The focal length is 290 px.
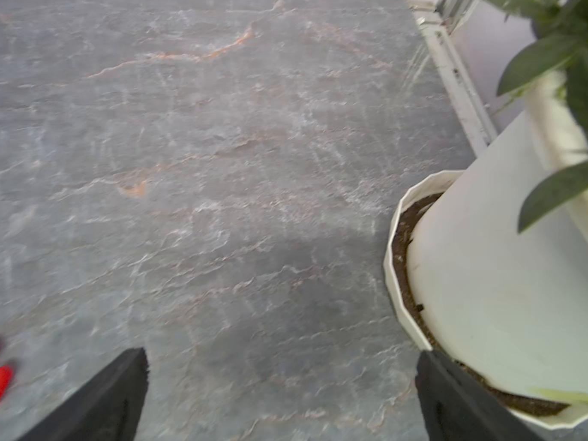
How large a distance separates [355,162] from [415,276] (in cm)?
10.9

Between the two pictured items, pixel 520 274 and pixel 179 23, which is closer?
pixel 520 274

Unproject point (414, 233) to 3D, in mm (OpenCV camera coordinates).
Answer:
(91, 9, 228)

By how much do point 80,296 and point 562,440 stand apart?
12.48 inches

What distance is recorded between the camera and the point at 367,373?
0.641ft

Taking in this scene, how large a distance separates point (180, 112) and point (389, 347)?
0.251 metres

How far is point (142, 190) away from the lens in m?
0.222

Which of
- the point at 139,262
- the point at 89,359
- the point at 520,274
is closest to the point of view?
the point at 520,274

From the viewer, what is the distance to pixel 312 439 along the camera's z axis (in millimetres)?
176

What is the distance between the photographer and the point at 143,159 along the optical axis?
23.5 cm

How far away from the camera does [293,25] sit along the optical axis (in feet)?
1.123

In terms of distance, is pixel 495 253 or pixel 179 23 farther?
pixel 179 23

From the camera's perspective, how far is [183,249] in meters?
0.208

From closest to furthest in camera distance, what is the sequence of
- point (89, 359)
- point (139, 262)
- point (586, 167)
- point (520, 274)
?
point (586, 167)
point (520, 274)
point (89, 359)
point (139, 262)

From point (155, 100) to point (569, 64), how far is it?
0.283m

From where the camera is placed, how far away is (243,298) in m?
0.202

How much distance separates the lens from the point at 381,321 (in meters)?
0.211

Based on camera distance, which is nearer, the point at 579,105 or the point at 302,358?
the point at 579,105

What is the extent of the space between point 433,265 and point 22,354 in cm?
25.6

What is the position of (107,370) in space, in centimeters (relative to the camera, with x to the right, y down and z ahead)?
(-5.8, 4.3, 8.8)

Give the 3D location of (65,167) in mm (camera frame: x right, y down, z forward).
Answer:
(-183, -40, 220)

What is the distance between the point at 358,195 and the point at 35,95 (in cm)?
30.3

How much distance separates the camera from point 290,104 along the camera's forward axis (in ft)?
0.943
